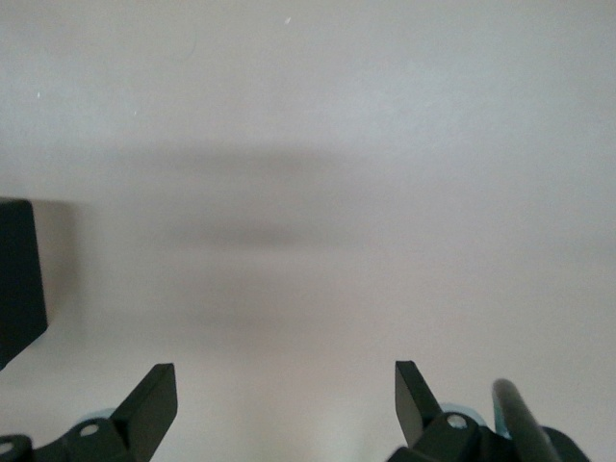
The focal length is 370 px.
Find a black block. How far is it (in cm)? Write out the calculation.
Position in the image: (22, 302)
Endpoints: (23, 200), (23, 348)
Apparent size = 348 - 200 = 148 px
True size ≈ 22.1 cm
Depth = focal length × true size / apparent size = 370 × 22.1 / 148 = 55.3 cm
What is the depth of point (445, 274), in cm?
53.7
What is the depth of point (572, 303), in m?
0.534
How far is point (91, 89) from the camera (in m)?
0.505
